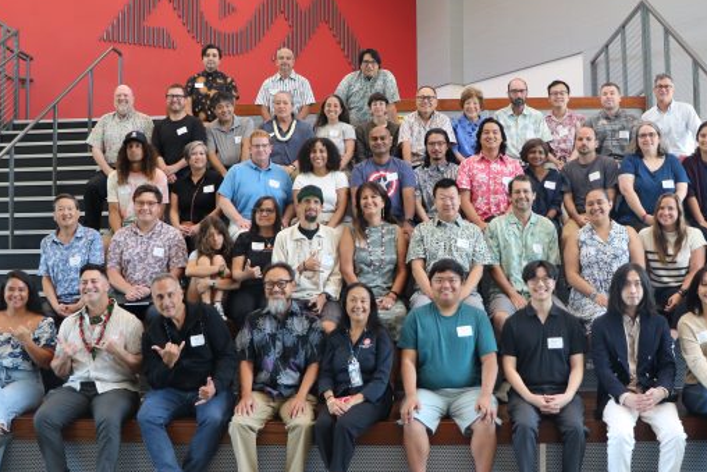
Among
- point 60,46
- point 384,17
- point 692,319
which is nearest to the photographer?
point 692,319

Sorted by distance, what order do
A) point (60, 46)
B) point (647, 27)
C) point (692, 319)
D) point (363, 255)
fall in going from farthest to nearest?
point (60, 46)
point (647, 27)
point (363, 255)
point (692, 319)

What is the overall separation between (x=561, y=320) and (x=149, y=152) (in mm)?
3186

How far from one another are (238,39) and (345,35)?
165 centimetres

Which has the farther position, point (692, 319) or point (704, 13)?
point (704, 13)

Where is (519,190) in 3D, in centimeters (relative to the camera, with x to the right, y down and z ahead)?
(104, -29, 458)

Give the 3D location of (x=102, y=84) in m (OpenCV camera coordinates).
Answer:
(-3.21, -1.94, 9.72)

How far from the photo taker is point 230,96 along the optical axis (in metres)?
6.26

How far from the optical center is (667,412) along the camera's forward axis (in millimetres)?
3591

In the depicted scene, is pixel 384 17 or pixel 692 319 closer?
pixel 692 319

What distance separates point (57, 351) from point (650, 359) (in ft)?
10.2

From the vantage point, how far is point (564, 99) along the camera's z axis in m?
6.18

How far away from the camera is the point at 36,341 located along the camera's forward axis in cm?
416

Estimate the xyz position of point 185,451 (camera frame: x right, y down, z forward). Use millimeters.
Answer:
(-869, 1122, 3911)

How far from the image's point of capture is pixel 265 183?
5316 mm

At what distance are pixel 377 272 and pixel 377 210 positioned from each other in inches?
15.2

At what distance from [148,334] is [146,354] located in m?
0.11

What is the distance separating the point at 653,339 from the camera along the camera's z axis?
12.2 ft

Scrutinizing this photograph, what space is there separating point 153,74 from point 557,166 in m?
6.42

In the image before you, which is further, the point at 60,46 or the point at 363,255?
the point at 60,46

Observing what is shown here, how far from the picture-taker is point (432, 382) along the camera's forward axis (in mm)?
3877

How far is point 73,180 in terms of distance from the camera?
7.00 meters

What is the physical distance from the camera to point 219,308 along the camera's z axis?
15.0ft
